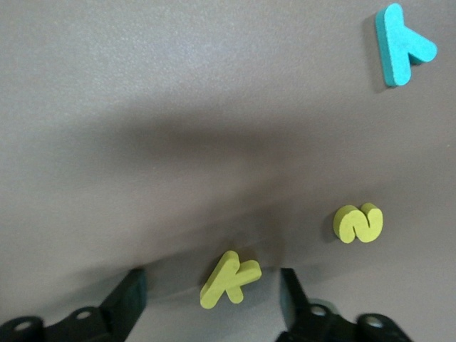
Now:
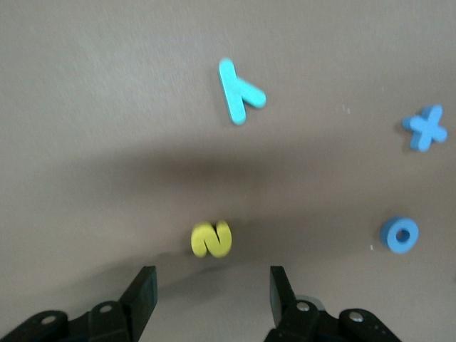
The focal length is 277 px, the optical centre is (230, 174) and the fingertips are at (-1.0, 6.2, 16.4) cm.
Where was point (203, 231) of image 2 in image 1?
[352, 216]
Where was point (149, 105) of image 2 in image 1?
[283, 68]
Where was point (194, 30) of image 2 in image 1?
out of view
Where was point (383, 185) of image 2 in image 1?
out of view
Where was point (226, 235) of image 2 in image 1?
[378, 220]
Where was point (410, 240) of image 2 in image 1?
out of view
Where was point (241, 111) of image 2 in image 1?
[407, 69]
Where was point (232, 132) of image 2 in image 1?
[388, 96]
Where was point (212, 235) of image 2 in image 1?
[362, 220]
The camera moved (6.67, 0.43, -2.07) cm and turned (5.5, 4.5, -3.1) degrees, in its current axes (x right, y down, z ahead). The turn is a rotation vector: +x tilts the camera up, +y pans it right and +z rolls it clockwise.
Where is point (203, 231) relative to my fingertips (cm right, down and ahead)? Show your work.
Match in image 1: (352, 216)
Lens distortion: small
Without the rotation = (352, 216) rotated by (-5.5, -4.5, 3.1) degrees = (326, 248)
Parallax in x = 326 - 203 = 123 px
Pixels from centre = 326 - 230 = 96 px
Depth = (focal length * move right - pixels from centre * move ahead) / parallax = (277 * 6.67 - 96 * (-2.07)) / 123 = (1847.59 - (-198.72)) / 123 = 2046.31 / 123 = 16.6 cm
Right of the camera = (x - centre x) * depth / focal length = (203 - 230) * 16.6 / 277 = -1.6 cm
Down from the camera = (y - centre y) * depth / focal length = (231 - 174) * 16.6 / 277 = 3.4 cm
Offset = (right, down, depth) - fingertips = (-1.6, 3.4, 16.6) - (-1.0, 6.2, 16.4) = (-0.6, -2.8, 0.2) cm
If I closed now, would that point be between the fingertips? no
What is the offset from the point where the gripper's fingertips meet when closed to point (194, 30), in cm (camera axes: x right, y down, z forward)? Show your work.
Match in image 1: out of view, so can't triangulate
Depth: about 15.1 cm
Right of the camera = (x - centre x) * depth / focal length = (194 - 230) * 15.1 / 277 = -2.0 cm
Down from the camera = (y - centre y) * depth / focal length = (30 - 174) * 15.1 / 277 = -7.8 cm
Offset = (right, down, depth) - fingertips = (-2.0, -7.8, 15.1) - (-1.0, 6.2, 16.4) = (-1.0, -14.0, -1.3) cm
If I closed now, would that point be between the fingertips? no
